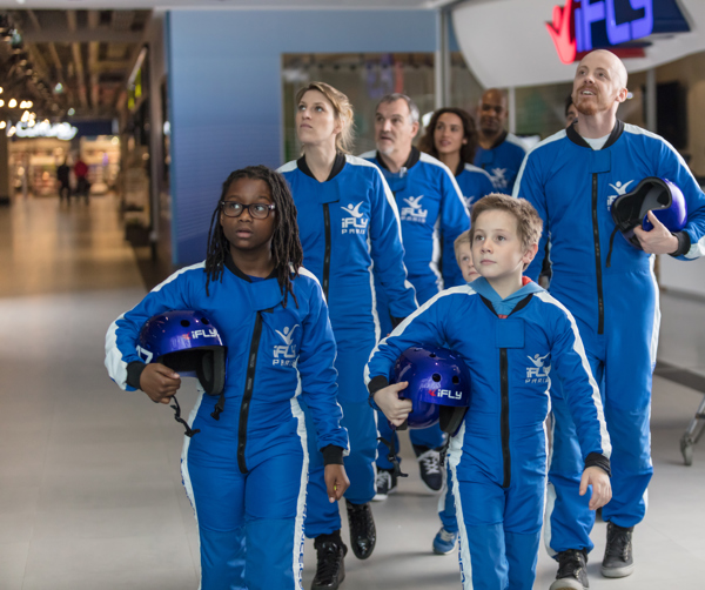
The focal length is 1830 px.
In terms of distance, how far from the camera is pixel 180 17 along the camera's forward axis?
79.2 ft

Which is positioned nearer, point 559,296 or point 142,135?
point 559,296

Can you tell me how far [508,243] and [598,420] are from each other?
21.9 inches

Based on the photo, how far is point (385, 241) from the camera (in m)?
7.38

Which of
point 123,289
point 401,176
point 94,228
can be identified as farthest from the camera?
point 94,228

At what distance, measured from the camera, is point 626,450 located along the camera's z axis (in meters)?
6.69

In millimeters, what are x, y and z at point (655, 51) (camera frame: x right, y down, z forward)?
(2941, -2370, 17781)

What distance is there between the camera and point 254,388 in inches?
200

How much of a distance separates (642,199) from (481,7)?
683 inches

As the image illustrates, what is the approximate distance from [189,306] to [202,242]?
1989cm

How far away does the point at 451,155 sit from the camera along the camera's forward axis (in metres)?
9.96

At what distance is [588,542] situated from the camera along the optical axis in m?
6.48

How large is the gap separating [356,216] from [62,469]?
3006 mm

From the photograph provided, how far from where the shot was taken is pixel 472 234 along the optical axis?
531 centimetres

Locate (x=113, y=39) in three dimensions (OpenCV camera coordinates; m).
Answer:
(-4.40, -4.70, 33.66)

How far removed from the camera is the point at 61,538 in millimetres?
7574

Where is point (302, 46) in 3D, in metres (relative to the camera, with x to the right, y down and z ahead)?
(-0.68, -3.38, 24.91)

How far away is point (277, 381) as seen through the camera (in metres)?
5.16

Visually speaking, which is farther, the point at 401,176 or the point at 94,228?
the point at 94,228

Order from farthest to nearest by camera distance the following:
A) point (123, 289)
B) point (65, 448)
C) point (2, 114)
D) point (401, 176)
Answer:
point (2, 114) > point (123, 289) > point (65, 448) > point (401, 176)

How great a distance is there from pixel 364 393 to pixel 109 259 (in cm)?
2302

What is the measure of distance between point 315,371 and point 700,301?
15.4 meters
